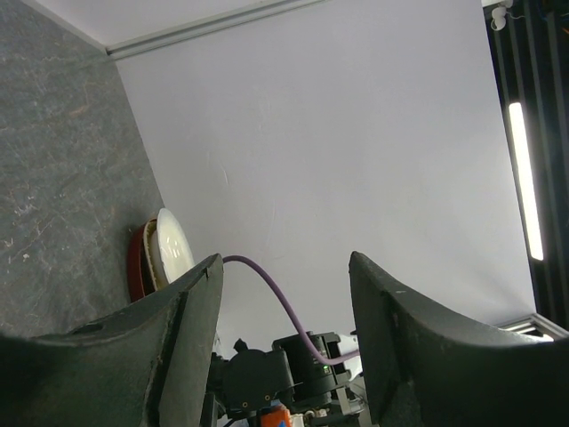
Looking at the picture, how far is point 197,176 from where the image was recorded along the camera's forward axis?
35.78 inches

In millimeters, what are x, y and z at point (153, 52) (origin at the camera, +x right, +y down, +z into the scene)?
(-338, -403, 856)

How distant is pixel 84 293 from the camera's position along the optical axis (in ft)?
1.525

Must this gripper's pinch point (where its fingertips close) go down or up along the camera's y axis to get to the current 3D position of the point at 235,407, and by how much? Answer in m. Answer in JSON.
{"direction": "down", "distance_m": 0.163}

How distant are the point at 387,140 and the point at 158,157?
597mm

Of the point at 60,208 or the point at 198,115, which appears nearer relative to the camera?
the point at 60,208

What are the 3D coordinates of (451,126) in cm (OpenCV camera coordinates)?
(43.0, -23.4, 92.0)

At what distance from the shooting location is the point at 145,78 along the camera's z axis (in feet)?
2.831

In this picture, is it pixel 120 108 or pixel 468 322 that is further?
pixel 120 108

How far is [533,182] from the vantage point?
1.922 meters

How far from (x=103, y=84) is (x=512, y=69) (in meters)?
2.055

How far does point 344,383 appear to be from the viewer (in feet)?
1.396

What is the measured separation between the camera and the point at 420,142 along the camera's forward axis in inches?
36.31

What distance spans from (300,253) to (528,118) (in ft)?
5.499

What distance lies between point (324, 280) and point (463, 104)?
1.974 feet

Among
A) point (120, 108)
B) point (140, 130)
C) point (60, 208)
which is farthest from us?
point (140, 130)

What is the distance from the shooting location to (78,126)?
57.0 cm

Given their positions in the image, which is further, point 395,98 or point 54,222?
point 395,98

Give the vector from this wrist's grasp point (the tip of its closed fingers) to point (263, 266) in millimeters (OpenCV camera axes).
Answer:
(-70, 123, 809)

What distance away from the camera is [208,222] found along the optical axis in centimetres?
92.9

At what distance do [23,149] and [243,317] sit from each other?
2.310ft

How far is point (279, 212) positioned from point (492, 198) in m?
0.589

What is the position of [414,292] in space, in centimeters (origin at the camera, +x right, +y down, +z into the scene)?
(3.6, 2.2, 9.9)

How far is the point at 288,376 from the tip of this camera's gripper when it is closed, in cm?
24.1

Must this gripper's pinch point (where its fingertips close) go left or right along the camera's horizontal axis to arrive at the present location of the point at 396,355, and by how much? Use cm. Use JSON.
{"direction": "right", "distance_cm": 2.7}

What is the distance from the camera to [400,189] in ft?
3.077

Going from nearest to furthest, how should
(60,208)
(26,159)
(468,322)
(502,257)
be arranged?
1. (468,322)
2. (26,159)
3. (60,208)
4. (502,257)
